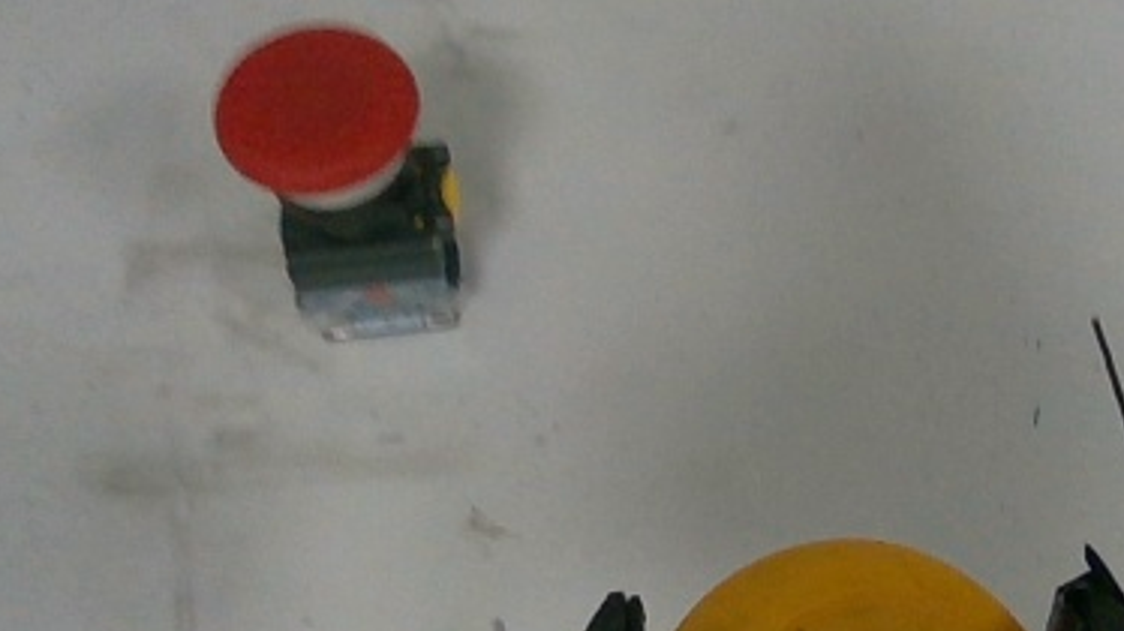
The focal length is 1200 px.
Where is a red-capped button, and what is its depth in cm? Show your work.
Location: (320, 103)
Opposite edges: (214, 112), (416, 112)
Size in pixels = 416 - 214 = 202 px
Real size ~ 3.7 cm
Depth = focal length * real size / size in pixels = 1200 * 3.7 / 202 = 22.0 cm
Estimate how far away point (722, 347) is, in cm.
28.9
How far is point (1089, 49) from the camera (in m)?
0.333
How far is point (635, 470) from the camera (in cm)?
27.5
